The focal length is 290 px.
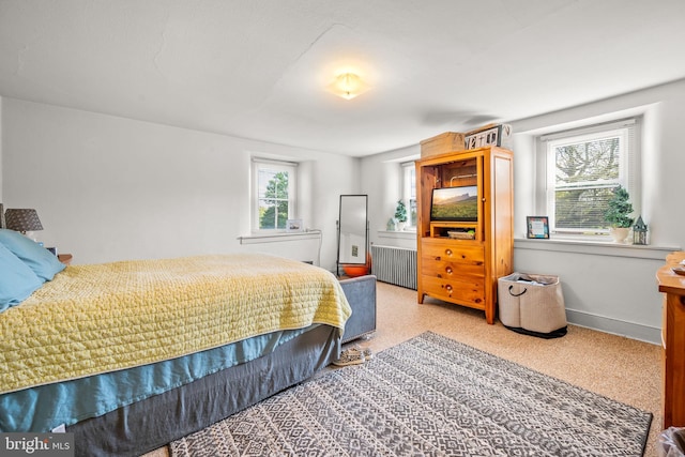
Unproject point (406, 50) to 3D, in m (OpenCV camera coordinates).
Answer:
(0.42, -1.17, 1.95)

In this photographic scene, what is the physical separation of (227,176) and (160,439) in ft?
10.4

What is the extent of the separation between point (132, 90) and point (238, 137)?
5.13ft

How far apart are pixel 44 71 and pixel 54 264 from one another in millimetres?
1471

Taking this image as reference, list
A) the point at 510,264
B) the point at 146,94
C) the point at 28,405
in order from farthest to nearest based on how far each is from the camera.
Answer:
the point at 510,264 > the point at 146,94 > the point at 28,405

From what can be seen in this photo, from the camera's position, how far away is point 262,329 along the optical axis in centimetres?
175

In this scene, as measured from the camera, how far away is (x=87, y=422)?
127 cm

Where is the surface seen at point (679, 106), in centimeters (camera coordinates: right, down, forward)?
(275, -100, 240)

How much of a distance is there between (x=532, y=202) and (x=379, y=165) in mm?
2488

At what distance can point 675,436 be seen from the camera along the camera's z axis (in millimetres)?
1055

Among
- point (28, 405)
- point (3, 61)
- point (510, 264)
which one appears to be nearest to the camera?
point (28, 405)

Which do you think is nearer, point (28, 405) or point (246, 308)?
point (28, 405)

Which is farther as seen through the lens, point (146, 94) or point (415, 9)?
point (146, 94)

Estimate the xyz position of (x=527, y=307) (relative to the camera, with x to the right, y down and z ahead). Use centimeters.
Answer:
(172, 74, 275)

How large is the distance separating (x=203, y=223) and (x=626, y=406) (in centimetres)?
419

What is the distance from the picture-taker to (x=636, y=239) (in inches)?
105

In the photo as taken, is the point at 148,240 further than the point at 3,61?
Yes

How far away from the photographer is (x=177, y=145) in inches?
141

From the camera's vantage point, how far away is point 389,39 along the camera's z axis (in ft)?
5.97

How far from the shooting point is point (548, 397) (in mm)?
1804

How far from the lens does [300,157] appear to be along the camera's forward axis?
15.6 ft

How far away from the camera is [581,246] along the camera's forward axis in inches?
116

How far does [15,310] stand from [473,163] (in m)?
3.85
